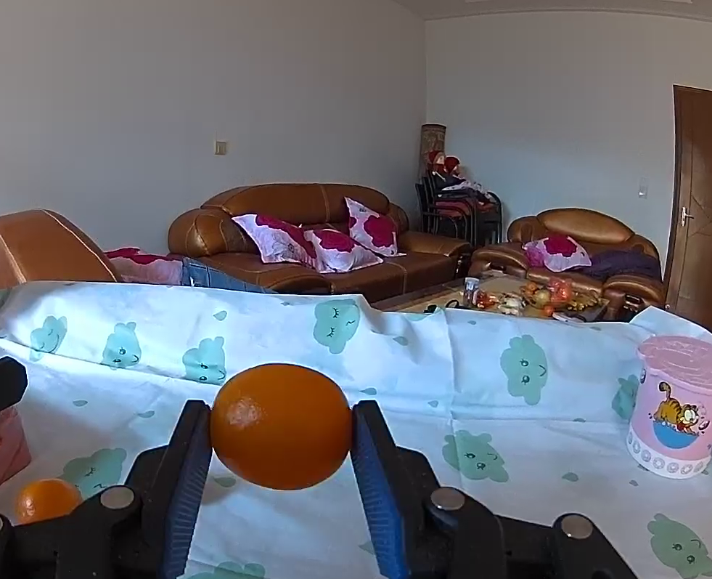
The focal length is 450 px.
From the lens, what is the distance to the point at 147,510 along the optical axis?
6.6 centimetres

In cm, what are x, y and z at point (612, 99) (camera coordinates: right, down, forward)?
(242.1, -169.4, 331.8)

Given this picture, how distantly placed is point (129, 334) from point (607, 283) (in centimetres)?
306.3

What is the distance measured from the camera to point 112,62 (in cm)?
200.4

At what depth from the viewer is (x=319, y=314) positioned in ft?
1.356

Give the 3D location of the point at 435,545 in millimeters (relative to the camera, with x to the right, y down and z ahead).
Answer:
(15, 43, 66)

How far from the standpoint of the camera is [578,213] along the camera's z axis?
342.6cm

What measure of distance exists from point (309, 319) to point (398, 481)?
33.2 cm

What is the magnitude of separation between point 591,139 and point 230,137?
3127mm

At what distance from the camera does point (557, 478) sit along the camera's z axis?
27.0cm

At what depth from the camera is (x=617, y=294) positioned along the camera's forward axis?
2641 mm

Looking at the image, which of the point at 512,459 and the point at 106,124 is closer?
the point at 512,459

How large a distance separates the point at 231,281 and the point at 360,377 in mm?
1195

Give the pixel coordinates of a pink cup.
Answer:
[687,403]

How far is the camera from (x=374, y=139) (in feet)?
12.667

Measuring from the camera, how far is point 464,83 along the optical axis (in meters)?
4.159

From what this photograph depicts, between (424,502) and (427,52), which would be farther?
(427,52)

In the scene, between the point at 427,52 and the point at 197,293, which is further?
the point at 427,52
